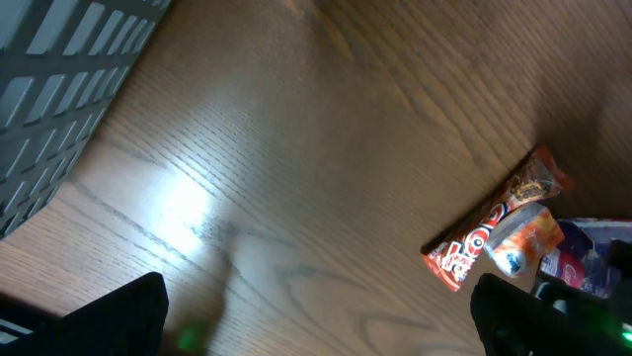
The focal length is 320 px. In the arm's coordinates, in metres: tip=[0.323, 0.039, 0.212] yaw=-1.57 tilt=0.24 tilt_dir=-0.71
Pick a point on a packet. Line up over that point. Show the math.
Packet: at (536, 181)
Where the gripper would land: (280, 150)
Error right in the image ~ 0.254 m
Error up in the image ~ -0.031 m
Image right, in the arm's axes = (cos(yaw), sin(yaw)) = (cos(-1.57), sin(-1.57)) = (0.001, -1.000)
Image up, in the arm's axes = (-sin(yaw), cos(yaw)) = (1.000, 0.001)
Move = error right * image right + error up * image up = 0.254 * (0.001, -1.000) + (-0.031) * (1.000, 0.001) = (-0.031, -0.254) m
New position = tip + move = (0.323, 0.039) + (-0.031, -0.254) = (0.292, -0.215) m
Distance to move = sqrt((-0.031)**2 + (-0.254)**2) = 0.256 m
Lined up before moving (within 0.02 m)? 0.256 >= 0.02, so no
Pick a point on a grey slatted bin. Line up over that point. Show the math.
Grey slatted bin: at (73, 41)
Where the gripper would land: (280, 150)
Error right in the image ~ -0.102 m
Error up in the image ~ 0.079 m
Image right, in the arm's axes = (cos(yaw), sin(yaw)) = (cos(-1.57), sin(-1.57)) = (0.001, -1.000)
Image up, in the arm's axes = (-sin(yaw), cos(yaw)) = (1.000, 0.001)
Move = error right * image right + error up * image up = -0.102 * (0.001, -1.000) + 0.079 * (1.000, 0.001) = (0.079, 0.102) m
New position = tip + move = (0.323, 0.039) + (0.079, 0.102) = (0.402, 0.141) m
Distance to move = sqrt(0.079**2 + 0.102**2) = 0.129 m
Lined up before moving (within 0.02 m)? 0.129 >= 0.02, so no
